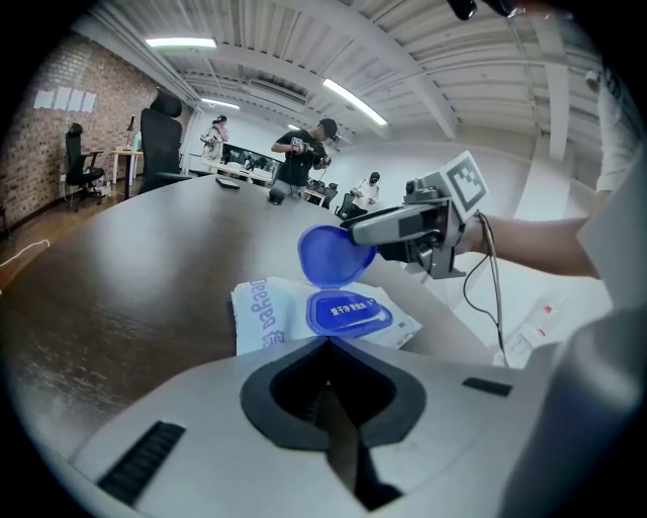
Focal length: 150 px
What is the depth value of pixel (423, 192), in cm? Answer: It's 16.5 cm away.
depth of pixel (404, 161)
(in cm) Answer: That's 255.6 cm.
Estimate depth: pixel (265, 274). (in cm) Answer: The depth is 19.2 cm.
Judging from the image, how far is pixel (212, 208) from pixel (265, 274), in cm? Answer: They're about 24.8 cm apart.
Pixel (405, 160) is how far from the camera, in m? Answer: Somewhere near 2.530 m.
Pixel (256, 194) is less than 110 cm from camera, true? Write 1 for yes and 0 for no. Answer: 1
